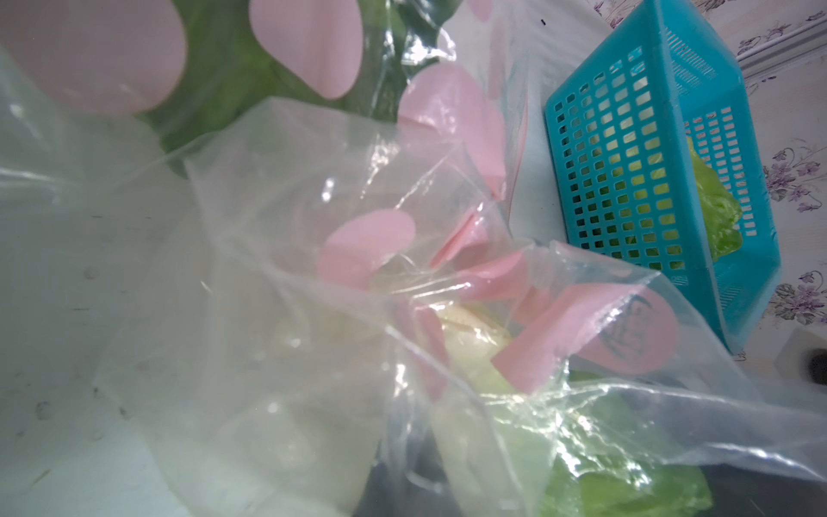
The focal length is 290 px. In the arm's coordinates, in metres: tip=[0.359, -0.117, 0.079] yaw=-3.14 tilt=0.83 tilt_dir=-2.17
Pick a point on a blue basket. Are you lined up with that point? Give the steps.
Blue basket: pixel (656, 88)
Going straight down, the gripper lands at: (338, 378)
Gap right in the image: about 0.176 m
Gap up in the image: about 0.169 m
Image right, in the arm's axes = (cos(yaw), sin(yaw)) = (cos(-3.14), sin(-3.14)) = (-1.000, -0.002)
Image up, in the arm's axes = (-sin(yaw), cos(yaw)) = (0.002, -1.000)
Move = gap right * image right + gap up * image up = 0.176 * (-1.000, -0.002) + 0.169 * (0.002, -1.000) = (-0.176, -0.169) m
Goal = tip + move = (0.359, -0.117) + (-0.176, -0.169) = (0.183, -0.286) m
Length of the move = sqrt((-0.176)^2 + (-0.169)^2) = 0.244 m
Lined up (within 0.02 m)? 0.244 >= 0.02, so no
